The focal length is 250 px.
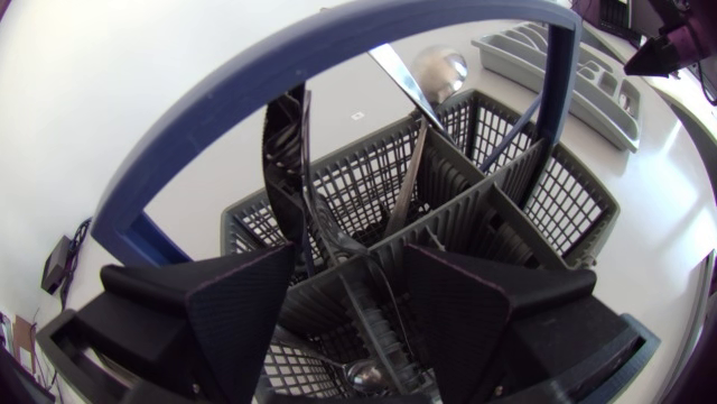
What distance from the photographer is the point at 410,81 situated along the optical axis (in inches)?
6.12

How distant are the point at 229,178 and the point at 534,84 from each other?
0.532 meters

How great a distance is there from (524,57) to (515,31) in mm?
93

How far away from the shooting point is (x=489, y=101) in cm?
17.1

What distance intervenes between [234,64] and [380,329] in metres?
0.122

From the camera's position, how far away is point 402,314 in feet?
0.618

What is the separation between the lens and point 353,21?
0.043 metres

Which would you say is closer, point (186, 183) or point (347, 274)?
point (347, 274)

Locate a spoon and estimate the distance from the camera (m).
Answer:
(440, 69), 0.169 m

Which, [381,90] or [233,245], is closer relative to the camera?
[233,245]

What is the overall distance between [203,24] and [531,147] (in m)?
0.586

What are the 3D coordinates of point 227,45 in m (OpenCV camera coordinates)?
(-0.262, -0.300, 0.451)

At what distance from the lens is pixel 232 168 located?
15.24 inches

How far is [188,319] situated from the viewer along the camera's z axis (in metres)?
0.039

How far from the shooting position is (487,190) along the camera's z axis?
0.133 metres

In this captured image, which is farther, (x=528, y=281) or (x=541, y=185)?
(x=541, y=185)

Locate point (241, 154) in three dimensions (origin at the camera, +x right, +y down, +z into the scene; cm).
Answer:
(-18.2, -4.9, 40.6)

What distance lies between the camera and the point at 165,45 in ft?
1.229
